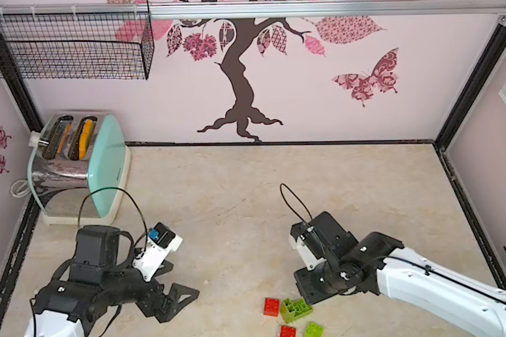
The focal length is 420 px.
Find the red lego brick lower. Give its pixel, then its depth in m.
(288, 335), 0.859 m
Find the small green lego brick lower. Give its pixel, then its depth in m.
(314, 332), 0.866 m
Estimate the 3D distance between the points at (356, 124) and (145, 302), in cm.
83.0
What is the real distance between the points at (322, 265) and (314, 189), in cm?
43.8
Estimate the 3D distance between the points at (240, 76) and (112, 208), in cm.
48.1
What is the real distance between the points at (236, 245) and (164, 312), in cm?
36.7
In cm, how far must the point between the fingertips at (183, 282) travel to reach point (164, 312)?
10.1
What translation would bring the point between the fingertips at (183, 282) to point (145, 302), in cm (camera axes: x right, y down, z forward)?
-5.5, 1.4, -8.4
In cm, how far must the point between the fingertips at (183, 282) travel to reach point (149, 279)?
10.6
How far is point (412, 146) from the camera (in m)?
1.230
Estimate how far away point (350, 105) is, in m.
1.190
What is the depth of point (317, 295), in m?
0.751
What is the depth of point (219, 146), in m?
1.262
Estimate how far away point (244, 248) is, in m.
1.020
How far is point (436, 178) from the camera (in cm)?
116.0
